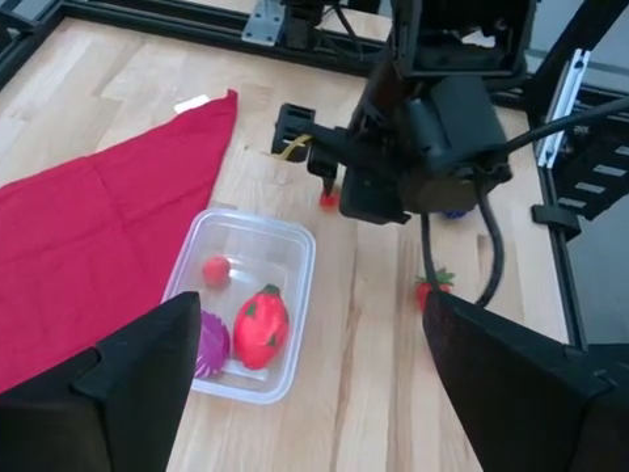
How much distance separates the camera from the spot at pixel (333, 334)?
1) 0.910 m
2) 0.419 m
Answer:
2
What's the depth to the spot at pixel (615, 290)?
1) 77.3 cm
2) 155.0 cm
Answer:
2
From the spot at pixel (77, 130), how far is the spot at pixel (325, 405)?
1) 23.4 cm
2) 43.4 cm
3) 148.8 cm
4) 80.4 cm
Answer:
2
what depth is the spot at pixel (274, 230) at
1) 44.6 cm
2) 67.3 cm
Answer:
1
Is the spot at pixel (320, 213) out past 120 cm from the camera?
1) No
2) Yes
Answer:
1
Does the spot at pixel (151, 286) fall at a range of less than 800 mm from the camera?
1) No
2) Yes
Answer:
2
